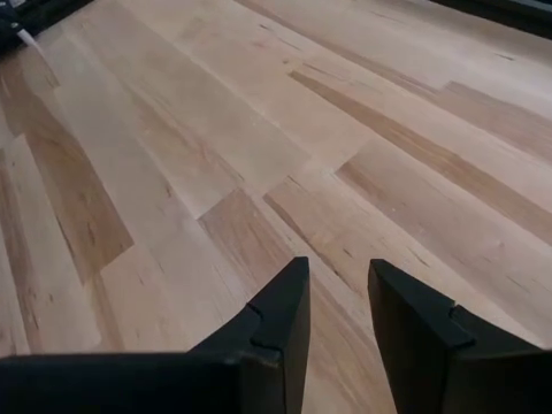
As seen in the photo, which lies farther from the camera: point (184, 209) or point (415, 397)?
point (184, 209)
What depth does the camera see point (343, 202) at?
9 inches
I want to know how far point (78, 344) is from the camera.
10 inches
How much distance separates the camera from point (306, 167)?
10 inches
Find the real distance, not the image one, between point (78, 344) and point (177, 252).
3 inches
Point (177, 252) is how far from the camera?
10 inches
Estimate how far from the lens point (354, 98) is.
11 inches
